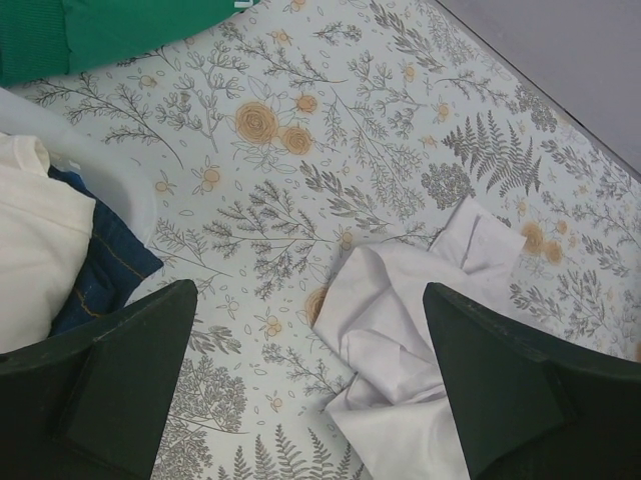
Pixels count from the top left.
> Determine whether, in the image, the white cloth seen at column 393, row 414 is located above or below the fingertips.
In the image, the white cloth seen at column 393, row 414 is below the fingertips.
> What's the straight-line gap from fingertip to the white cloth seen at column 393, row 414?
Estimated at 234 millimetres.
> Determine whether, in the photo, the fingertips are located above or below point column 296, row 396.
In the photo, the fingertips are above point column 296, row 396.
